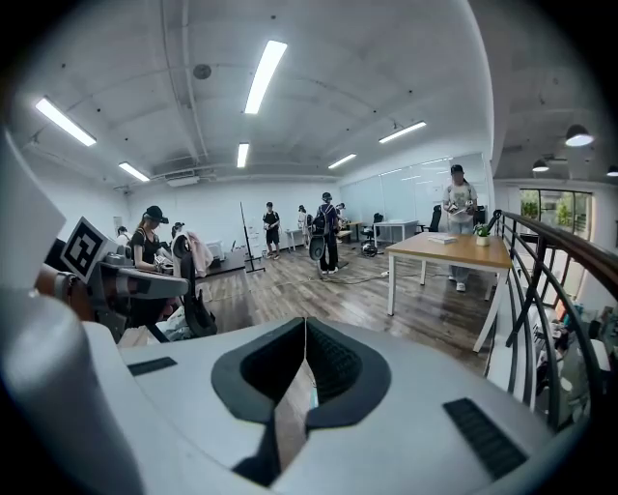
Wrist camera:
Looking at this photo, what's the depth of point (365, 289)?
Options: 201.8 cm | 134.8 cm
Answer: 201.8 cm
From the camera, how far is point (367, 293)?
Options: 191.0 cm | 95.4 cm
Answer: 191.0 cm
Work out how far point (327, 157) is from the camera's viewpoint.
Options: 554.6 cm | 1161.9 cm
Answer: 554.6 cm
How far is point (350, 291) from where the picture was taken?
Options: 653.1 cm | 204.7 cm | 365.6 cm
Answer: 204.7 cm
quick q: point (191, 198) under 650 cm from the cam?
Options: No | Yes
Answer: Yes
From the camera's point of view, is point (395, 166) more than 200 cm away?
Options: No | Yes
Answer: Yes
